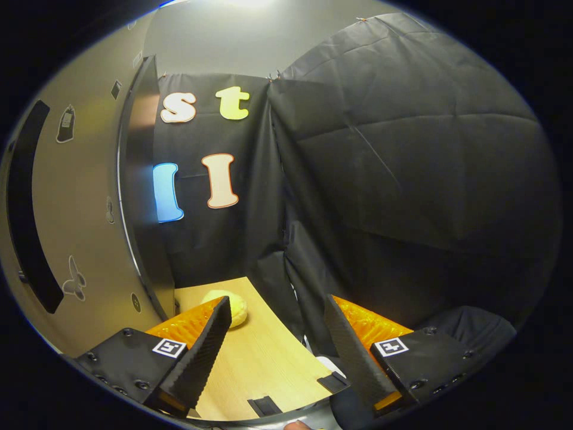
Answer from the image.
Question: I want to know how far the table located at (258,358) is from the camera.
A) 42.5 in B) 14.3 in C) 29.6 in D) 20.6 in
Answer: B

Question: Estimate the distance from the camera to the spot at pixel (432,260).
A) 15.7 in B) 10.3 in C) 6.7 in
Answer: A

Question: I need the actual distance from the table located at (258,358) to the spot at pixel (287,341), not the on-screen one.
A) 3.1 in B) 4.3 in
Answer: B

